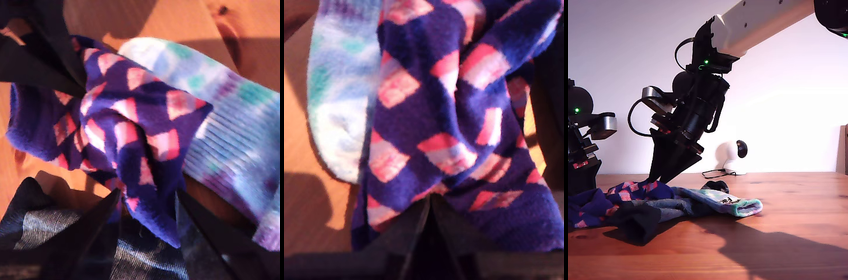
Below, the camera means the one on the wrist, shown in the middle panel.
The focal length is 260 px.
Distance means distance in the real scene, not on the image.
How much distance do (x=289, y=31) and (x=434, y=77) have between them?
74 mm

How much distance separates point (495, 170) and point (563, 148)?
0.169 ft

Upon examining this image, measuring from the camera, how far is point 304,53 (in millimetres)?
123

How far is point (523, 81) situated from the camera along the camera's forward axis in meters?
0.13

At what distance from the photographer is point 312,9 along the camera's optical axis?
0.12 metres

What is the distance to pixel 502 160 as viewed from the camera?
0.13 meters

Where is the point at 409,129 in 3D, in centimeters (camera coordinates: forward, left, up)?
(10.5, 0.6, 0.4)

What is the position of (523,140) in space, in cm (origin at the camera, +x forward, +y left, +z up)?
(13.1, -4.9, 0.0)

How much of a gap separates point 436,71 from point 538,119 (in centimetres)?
7.8

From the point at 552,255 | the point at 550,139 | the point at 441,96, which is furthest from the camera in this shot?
the point at 550,139

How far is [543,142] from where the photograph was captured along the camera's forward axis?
5.83 inches

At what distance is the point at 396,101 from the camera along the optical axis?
10.5cm

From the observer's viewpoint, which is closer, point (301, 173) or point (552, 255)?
point (552, 255)

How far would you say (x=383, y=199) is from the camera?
10.7 centimetres

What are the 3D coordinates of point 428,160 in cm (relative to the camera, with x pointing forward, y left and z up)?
(10.8, -0.2, -0.8)

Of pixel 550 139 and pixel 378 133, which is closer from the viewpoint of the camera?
pixel 378 133

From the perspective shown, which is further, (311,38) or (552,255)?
(311,38)

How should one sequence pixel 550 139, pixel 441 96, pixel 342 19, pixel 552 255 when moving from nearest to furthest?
pixel 552 255
pixel 441 96
pixel 342 19
pixel 550 139

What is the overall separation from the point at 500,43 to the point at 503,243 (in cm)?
7.8

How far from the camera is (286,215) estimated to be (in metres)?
0.12

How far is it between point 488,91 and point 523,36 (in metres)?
0.02

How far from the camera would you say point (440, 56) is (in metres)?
0.10

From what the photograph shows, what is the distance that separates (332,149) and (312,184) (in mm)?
20
